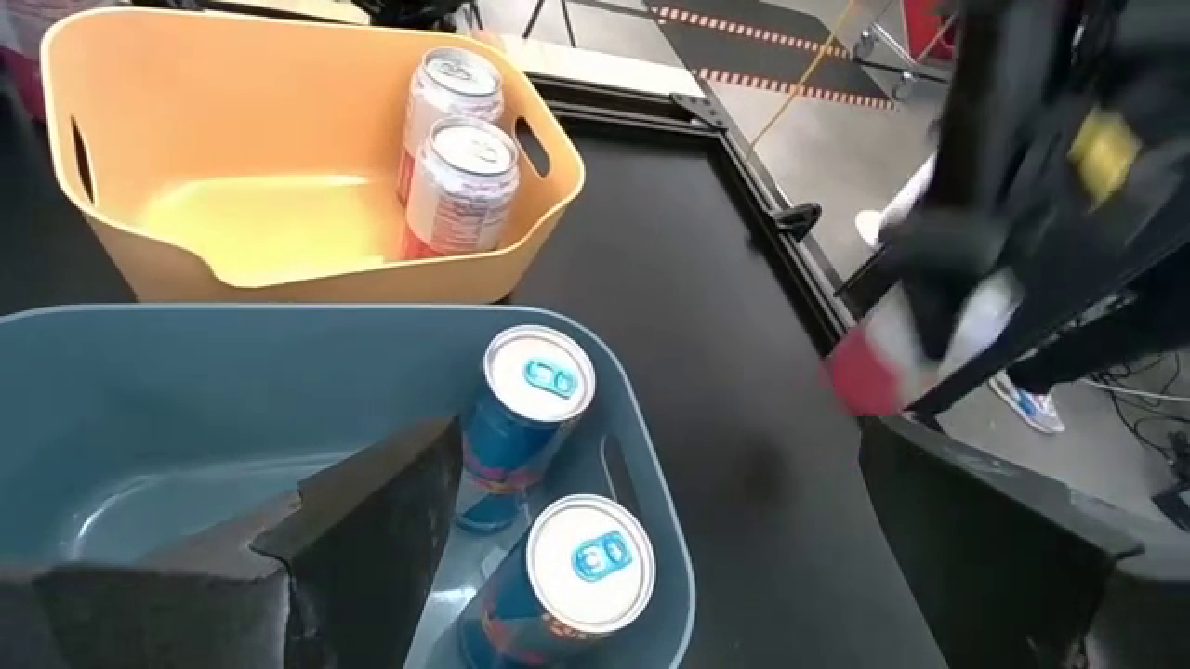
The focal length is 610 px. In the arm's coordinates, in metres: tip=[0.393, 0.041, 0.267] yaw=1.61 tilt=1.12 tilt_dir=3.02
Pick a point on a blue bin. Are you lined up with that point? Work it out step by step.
Blue bin: at (183, 407)
Spot straight below the gripper: below the image
Offset right in the image ≈ -0.155 m
Offset up in the image ≈ 0.106 m
Image right, in the arm's axes = (cos(yaw), sin(yaw)) = (cos(1.61), sin(1.61)) = (-0.039, 0.999)
Image up, in the arm's axes = (-sin(yaw), cos(yaw)) = (-0.999, -0.039)
Move = offset right × image right + offset up × image up = -0.155 × (-0.039, 0.999) + 0.106 × (-0.999, -0.039) = (-0.100, -0.159) m
New position = tip + move = (0.393, 0.041) + (-0.100, -0.159) = (0.293, -0.118) m
Length of the move = √((-0.100)² + (-0.159)²) = 0.188 m
Lined up (within 0.02 m)? 0.188 ≥ 0.02, so no
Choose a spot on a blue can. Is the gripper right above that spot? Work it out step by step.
Blue can: at (530, 406)
Spot straight below the gripper: below the image
Offset right in the image ≈ -0.001 m
Offset up in the image ≈ 0.095 m
Image right, in the arm's axes = (cos(yaw), sin(yaw)) = (cos(1.61), sin(1.61)) = (-0.039, 0.999)
Image up, in the arm's axes = (-sin(yaw), cos(yaw)) = (-0.999, -0.039)
Move = offset right × image right + offset up × image up = -0.001 × (-0.039, 0.999) + 0.095 × (-0.999, -0.039) = (-0.095, -0.005) m
New position = tip + move = (0.393, 0.041) + (-0.095, -0.005) = (0.298, 0.036) m
Length of the move = √((-0.095)² + (-0.005)²) = 0.095 m
Lined up (within 0.02 m)? 0.095 ≥ 0.02, so no
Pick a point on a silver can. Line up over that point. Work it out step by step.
Silver can: at (465, 170)
Spot straight below the gripper: below the image
Offset right in the image ≈ -0.055 m
Offset up in the image ≈ 0.255 m
Image right, in the arm's axes = (cos(yaw), sin(yaw)) = (cos(1.61), sin(1.61)) = (-0.039, 0.999)
Image up, in the arm's axes = (-sin(yaw), cos(yaw)) = (-0.999, -0.039)
Move = offset right × image right + offset up × image up = -0.055 × (-0.039, 0.999) + 0.255 × (-0.999, -0.039) = (-0.253, -0.065) m
New position = tip + move = (0.393, 0.041) + (-0.253, -0.065) = (0.140, -0.024) m
Length of the move = √((-0.253)² + (-0.065)²) = 0.261 m
Already lined up (within 0.02 m)? 0.261 ≥ 0.02, so no
